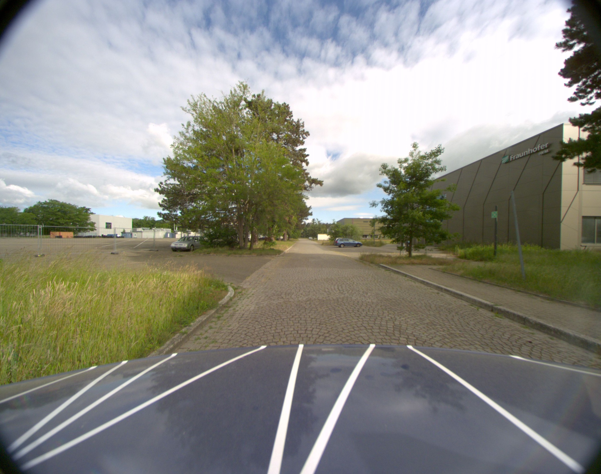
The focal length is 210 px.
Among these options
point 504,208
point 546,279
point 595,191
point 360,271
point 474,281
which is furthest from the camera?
point 504,208

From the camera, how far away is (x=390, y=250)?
25.7m

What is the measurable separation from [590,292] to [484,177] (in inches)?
906

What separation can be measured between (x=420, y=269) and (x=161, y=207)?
2616 centimetres

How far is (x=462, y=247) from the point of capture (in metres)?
20.7

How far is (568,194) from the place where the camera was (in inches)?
618

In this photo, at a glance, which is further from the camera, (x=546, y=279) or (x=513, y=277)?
(x=513, y=277)

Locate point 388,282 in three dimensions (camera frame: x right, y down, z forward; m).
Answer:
(3.28, 1.63, 7.93)

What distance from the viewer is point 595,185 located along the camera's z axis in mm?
15941

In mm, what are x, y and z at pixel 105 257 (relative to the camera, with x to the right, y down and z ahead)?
(-13672, 1247, 14678)

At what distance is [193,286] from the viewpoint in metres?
5.69

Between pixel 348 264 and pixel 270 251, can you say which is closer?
pixel 348 264

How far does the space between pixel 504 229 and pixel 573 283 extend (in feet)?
60.1

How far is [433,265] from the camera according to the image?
11.4 metres

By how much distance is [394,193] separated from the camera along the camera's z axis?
42.9ft

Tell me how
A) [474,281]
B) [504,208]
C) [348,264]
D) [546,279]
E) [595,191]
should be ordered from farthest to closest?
1. [504,208]
2. [595,191]
3. [348,264]
4. [474,281]
5. [546,279]

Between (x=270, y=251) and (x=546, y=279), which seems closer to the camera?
(x=546, y=279)

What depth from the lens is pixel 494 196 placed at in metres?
21.3

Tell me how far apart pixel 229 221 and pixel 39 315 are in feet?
65.7

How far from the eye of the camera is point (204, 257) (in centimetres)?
1623

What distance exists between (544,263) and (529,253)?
15.9 feet

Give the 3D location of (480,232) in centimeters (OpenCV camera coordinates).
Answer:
(1940, -80, 2295)

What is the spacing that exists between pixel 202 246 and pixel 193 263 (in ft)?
29.3
